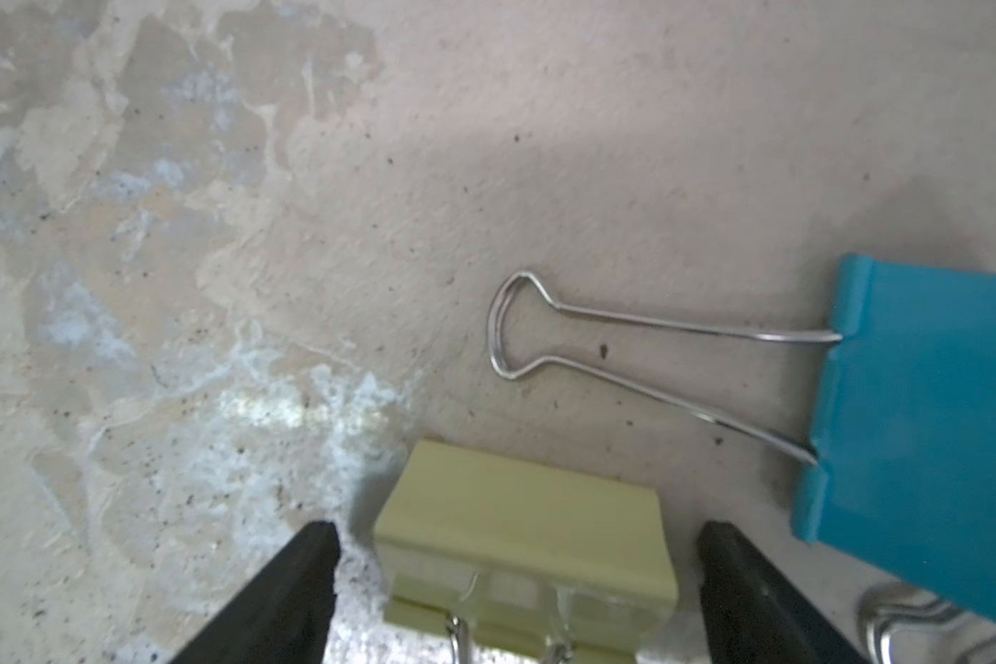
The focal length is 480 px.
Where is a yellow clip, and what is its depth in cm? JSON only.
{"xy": [529, 502], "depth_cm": 9.1}
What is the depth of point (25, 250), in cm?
11.1
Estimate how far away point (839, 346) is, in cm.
9.1
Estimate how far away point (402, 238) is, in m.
0.104
